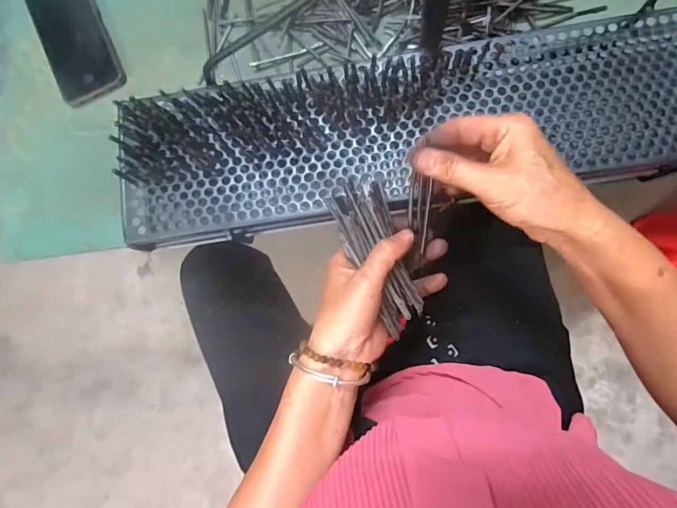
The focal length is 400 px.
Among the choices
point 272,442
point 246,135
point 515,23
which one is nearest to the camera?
point 272,442

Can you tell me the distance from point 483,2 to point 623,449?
1099mm

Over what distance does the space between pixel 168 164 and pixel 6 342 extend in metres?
1.149

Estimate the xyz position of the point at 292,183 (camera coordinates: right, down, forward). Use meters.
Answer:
(-0.041, -0.066, 0.368)

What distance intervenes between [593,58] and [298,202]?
30.2 cm

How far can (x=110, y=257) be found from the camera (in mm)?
1120

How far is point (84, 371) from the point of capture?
114.6 cm

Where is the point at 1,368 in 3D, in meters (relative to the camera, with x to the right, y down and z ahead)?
(-0.931, 0.308, 1.232)

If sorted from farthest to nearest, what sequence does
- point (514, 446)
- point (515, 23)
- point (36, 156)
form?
point (36, 156), point (515, 23), point (514, 446)

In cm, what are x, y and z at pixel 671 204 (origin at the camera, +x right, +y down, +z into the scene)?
(82.1, -12.2, 91.8)

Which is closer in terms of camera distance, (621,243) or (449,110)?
(621,243)

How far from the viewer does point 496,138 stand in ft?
0.865

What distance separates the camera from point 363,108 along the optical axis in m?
0.359

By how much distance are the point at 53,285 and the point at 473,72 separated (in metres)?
1.237

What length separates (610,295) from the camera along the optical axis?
0.904 feet

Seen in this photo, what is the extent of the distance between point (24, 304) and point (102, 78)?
0.966 metres

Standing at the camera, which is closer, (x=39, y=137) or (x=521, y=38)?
(x=521, y=38)

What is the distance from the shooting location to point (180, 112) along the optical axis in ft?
1.227

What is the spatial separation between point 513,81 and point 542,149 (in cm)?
13.3

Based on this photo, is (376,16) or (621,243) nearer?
(621,243)

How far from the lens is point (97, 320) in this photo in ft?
3.763

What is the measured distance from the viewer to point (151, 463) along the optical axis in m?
1.115

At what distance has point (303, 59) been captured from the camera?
0.457 metres
